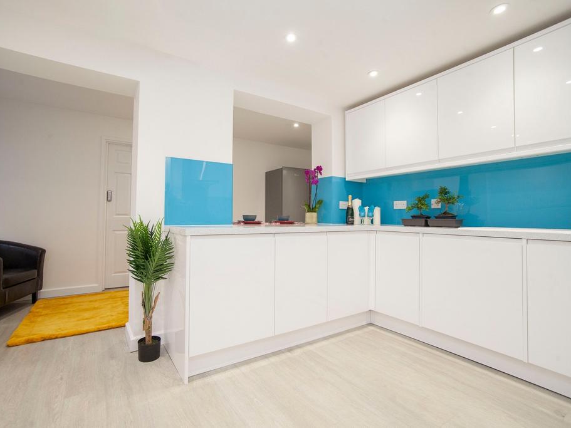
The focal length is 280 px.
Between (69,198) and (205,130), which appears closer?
(205,130)

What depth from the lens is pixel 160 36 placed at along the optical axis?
2.08 meters

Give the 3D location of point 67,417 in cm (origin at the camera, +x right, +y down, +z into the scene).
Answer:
(-112, 104, 137)

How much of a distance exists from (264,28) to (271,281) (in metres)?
1.87

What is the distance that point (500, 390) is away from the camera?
1.72 metres

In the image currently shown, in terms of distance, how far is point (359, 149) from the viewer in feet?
10.5

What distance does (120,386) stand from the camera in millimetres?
1653

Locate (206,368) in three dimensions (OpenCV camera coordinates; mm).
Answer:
(-535, 1037, 1841)

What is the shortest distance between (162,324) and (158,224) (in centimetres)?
88

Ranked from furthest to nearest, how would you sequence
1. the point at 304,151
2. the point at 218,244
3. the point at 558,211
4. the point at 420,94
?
the point at 304,151
the point at 420,94
the point at 558,211
the point at 218,244

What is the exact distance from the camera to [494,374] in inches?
74.6

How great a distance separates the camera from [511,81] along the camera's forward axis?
2.11 meters

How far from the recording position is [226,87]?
258 centimetres

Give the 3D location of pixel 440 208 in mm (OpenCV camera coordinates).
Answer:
(1527, -49, 2795)

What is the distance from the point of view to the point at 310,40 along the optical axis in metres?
2.19

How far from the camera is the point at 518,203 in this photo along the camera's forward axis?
7.55 ft

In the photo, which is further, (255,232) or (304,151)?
(304,151)

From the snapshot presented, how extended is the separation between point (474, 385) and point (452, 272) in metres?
0.72

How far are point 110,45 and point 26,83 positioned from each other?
1.73 m

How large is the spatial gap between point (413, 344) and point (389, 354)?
332mm

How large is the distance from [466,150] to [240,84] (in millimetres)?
2077

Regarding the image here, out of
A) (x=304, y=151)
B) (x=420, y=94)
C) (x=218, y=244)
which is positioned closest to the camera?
(x=218, y=244)

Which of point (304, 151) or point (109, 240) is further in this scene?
point (304, 151)
